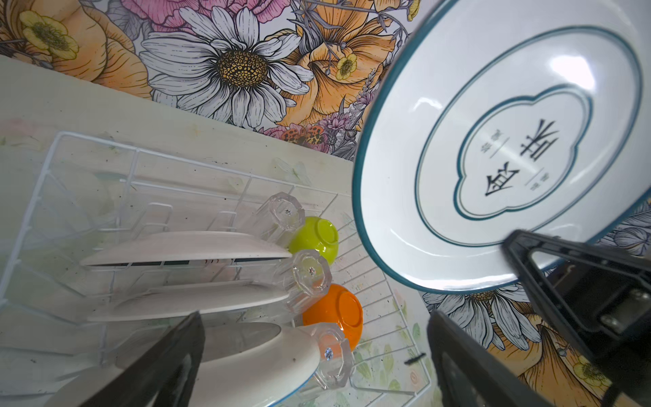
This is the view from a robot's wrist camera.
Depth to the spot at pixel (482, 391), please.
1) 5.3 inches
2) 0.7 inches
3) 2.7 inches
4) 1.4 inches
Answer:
3
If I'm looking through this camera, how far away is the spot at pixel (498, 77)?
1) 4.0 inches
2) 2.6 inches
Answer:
1
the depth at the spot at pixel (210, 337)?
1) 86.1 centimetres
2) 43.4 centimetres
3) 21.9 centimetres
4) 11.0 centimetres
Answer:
3
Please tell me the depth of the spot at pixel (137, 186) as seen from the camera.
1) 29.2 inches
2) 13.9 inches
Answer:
2
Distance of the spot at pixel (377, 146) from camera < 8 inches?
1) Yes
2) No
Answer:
1
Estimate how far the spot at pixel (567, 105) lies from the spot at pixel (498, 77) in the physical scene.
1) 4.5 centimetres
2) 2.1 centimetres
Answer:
1
